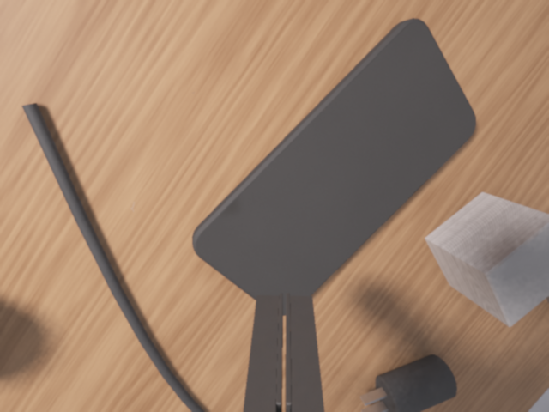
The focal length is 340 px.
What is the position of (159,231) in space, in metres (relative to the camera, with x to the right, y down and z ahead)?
(-0.054, 0.012, 0.159)

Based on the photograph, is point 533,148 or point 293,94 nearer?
point 293,94

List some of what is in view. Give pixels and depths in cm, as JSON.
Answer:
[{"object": "phone", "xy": [340, 170], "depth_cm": 16.6}, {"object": "plug", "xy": [413, 387], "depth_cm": 21.4}, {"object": "block", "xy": [496, 255], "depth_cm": 17.0}]

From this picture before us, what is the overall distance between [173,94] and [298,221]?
0.264 ft

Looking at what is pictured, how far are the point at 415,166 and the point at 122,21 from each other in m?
0.148

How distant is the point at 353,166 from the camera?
0.167 meters

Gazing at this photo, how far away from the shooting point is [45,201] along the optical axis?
141mm

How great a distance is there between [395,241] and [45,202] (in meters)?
0.178

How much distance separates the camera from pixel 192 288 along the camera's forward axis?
0.173 m

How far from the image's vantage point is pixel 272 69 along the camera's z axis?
0.150 meters

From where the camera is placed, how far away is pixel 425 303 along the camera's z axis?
0.224 metres

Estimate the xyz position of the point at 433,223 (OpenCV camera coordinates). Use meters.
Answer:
(0.095, 0.011, 0.204)

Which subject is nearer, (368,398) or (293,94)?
(293,94)

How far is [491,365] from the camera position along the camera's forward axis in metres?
0.267

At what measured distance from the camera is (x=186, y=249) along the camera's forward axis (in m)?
0.165

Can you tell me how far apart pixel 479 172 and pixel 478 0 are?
9.1 centimetres

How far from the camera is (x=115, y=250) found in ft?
0.511

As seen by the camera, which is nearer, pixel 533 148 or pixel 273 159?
pixel 273 159
